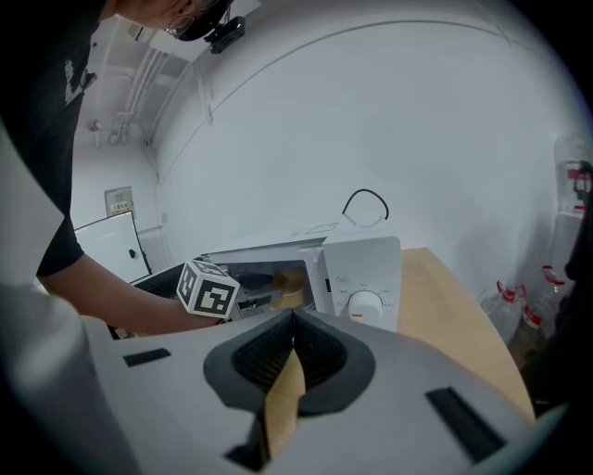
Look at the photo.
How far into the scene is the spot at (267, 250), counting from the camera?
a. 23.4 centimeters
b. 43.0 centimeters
a
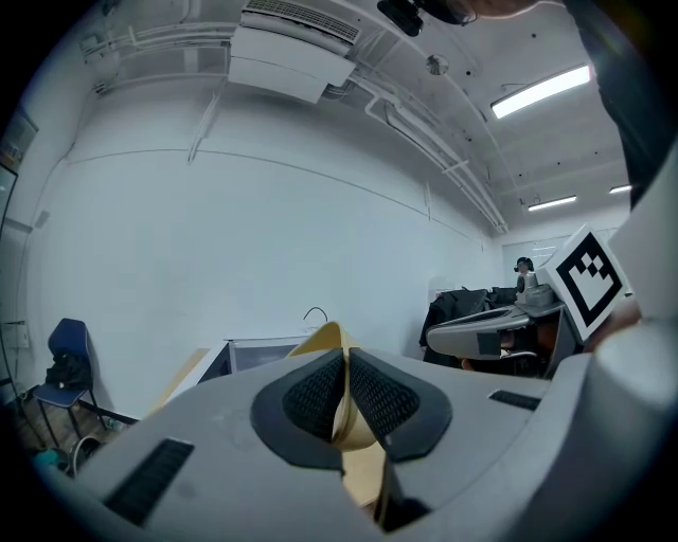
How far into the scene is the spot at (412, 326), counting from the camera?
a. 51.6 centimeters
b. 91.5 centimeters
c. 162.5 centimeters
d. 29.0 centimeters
c
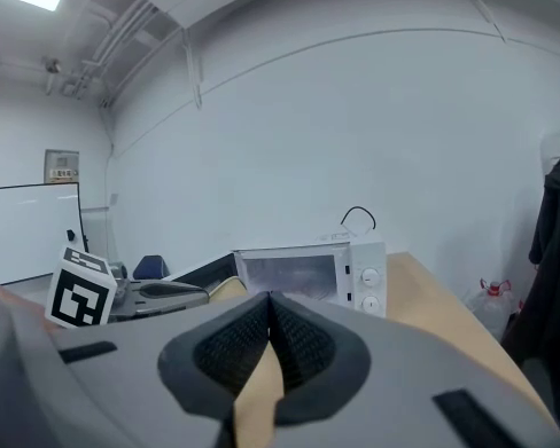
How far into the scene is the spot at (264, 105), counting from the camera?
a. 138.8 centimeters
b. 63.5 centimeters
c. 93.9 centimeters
c
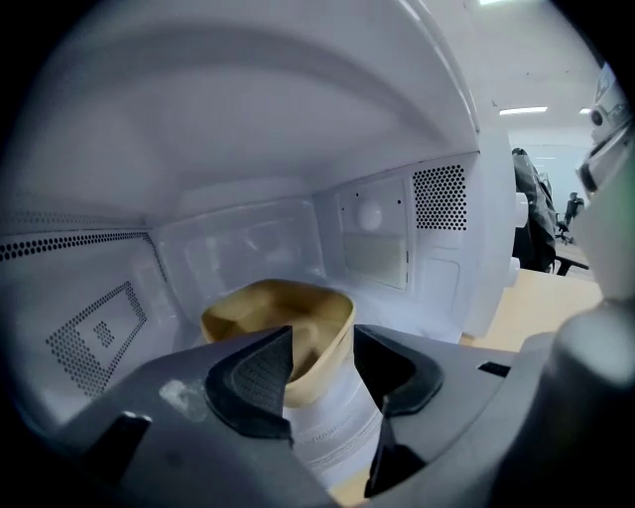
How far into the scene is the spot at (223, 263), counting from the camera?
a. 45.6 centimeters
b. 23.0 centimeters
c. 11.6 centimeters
b
